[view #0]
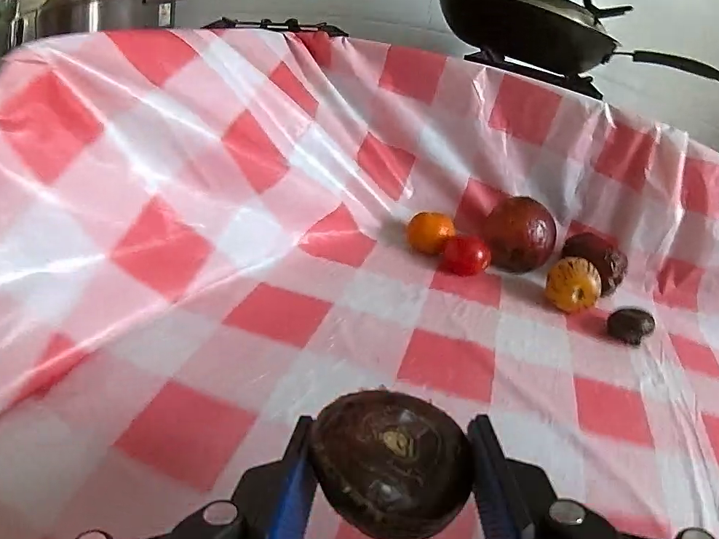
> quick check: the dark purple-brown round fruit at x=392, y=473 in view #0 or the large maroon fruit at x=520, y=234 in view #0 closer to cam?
dark purple-brown round fruit
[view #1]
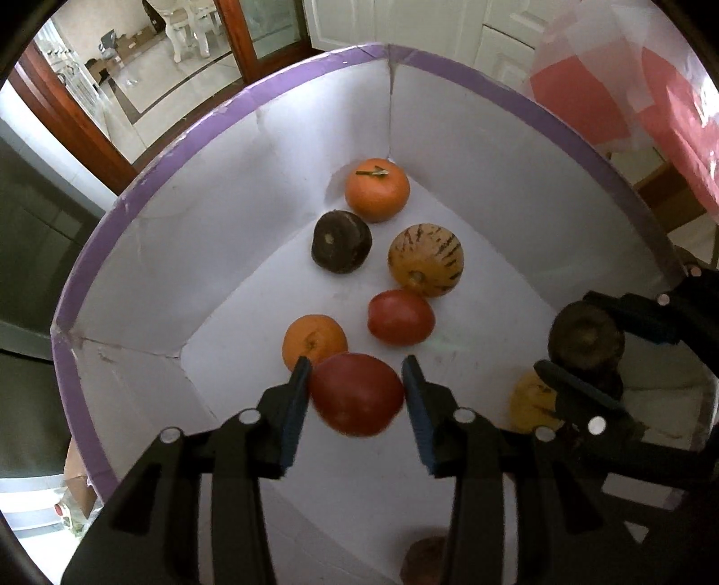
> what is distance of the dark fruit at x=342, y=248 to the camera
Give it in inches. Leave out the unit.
6.6
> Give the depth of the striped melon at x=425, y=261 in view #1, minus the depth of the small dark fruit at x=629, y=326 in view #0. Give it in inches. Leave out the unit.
-6.7
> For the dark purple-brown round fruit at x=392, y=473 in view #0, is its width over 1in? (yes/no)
Yes.
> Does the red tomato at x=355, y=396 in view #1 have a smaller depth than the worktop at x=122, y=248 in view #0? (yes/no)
Yes.
